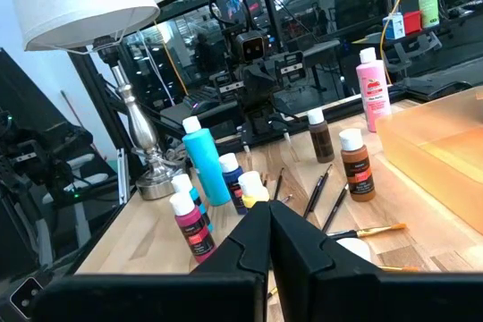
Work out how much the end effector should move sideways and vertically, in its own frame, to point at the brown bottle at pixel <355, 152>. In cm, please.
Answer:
Aligning the claw with the brown bottle at pixel <355, 152> in gripper coordinates takes 13.3 centimetres to the right and 6.7 centimetres down.
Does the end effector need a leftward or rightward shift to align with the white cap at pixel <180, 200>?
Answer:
Pretty sure it's left.
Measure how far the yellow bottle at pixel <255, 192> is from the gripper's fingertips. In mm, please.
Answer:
That's about 248 millimetres.
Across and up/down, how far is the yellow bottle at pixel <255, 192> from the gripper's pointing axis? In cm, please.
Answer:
Shift 0.2 centimetres to the right and 10.6 centimetres down.
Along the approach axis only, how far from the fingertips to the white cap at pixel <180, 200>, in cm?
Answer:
I'd say 23.0 centimetres.
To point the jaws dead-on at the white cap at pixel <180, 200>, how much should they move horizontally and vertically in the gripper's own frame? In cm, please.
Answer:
The sideways and vertical offset from the gripper's axis to the white cap at pixel <180, 200> is 9.3 centimetres to the left and 12.1 centimetres down.
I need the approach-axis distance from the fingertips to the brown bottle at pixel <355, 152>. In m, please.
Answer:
0.262 metres ahead.
